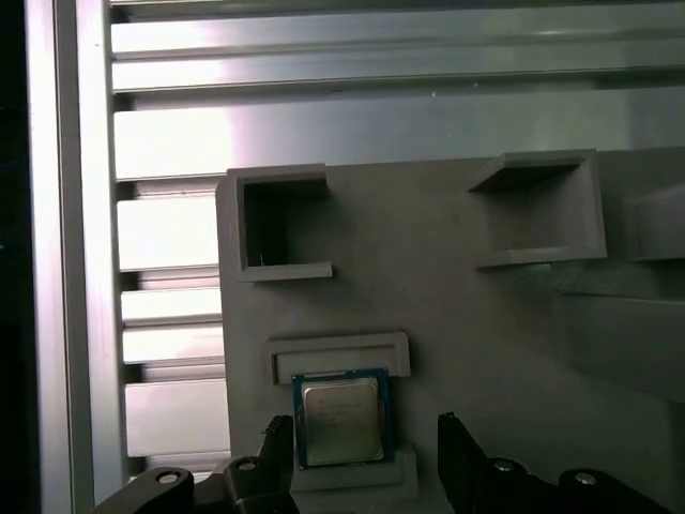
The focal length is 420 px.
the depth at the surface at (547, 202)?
16.6 centimeters
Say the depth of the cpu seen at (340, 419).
16.3 centimeters
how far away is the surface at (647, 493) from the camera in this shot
18.0 centimeters
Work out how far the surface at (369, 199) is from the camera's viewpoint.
18.2 centimeters
